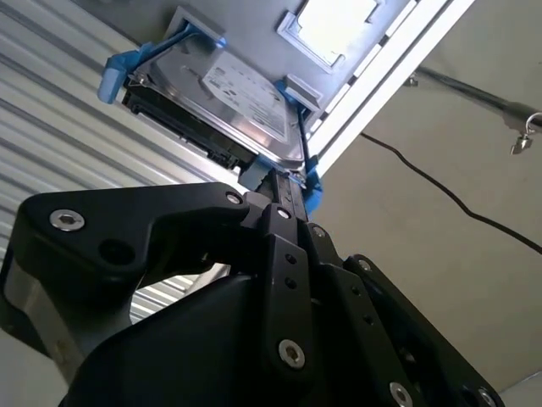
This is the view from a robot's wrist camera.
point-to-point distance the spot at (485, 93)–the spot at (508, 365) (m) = 2.20
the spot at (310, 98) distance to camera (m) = 0.28
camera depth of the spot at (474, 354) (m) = 1.92
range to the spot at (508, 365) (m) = 1.99
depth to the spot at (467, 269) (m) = 1.54
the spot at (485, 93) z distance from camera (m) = 0.49
